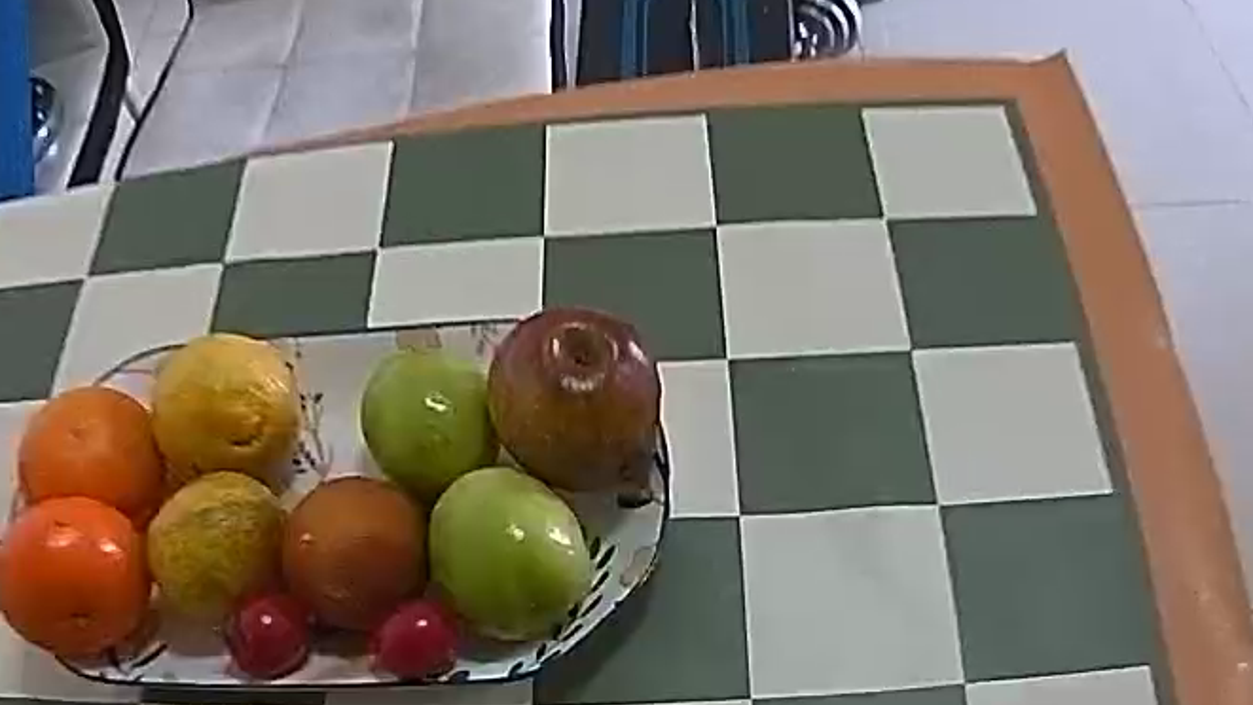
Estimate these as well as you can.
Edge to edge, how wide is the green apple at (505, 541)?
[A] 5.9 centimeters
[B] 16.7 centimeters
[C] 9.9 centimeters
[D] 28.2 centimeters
[A] 5.9 centimeters
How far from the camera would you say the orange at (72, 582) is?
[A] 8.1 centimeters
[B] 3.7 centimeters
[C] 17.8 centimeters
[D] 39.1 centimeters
[D] 39.1 centimeters
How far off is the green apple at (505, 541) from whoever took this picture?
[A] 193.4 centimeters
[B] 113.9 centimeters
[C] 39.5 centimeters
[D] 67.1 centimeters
[C] 39.5 centimeters
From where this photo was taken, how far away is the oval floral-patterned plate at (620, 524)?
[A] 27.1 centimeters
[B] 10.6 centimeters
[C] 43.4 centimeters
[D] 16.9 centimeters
[C] 43.4 centimeters
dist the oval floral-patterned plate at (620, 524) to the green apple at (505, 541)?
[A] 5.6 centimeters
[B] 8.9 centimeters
[A] 5.6 centimeters
